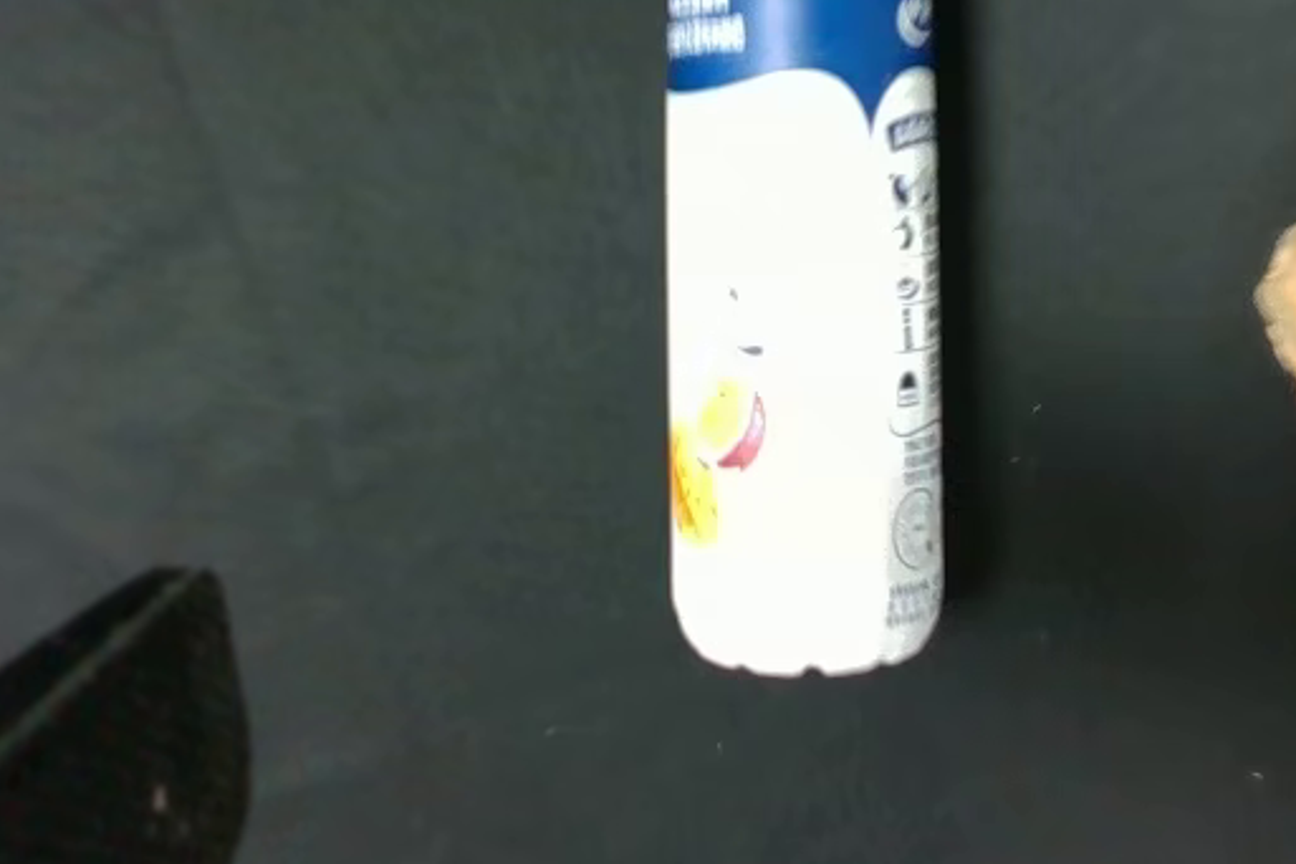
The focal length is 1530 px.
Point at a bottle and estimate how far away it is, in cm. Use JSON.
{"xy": [807, 546], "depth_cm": 26.8}
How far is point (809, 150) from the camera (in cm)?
26.2
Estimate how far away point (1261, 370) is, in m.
0.318
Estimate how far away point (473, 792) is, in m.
0.317
